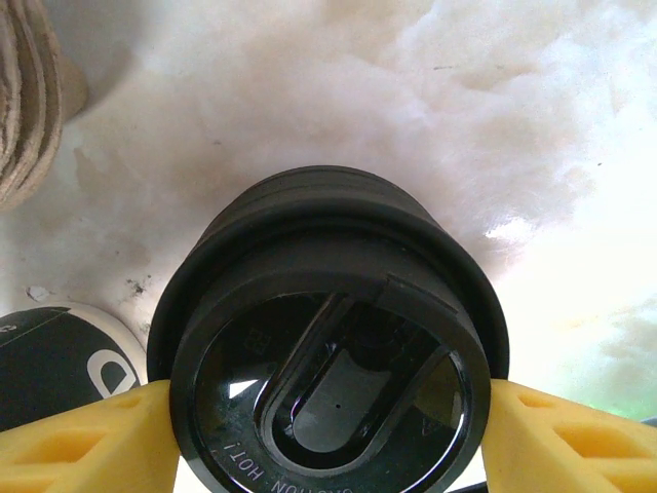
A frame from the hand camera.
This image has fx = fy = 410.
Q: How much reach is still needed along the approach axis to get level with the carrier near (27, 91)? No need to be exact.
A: About 2 cm
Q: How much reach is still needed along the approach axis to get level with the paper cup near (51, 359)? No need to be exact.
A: About 3 cm
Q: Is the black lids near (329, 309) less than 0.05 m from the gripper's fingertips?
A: Yes
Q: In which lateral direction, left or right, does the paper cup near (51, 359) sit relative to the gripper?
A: Left
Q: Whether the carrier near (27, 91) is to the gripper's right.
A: No
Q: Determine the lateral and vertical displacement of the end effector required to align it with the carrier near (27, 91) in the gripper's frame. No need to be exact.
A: Left by 6 cm, up by 7 cm
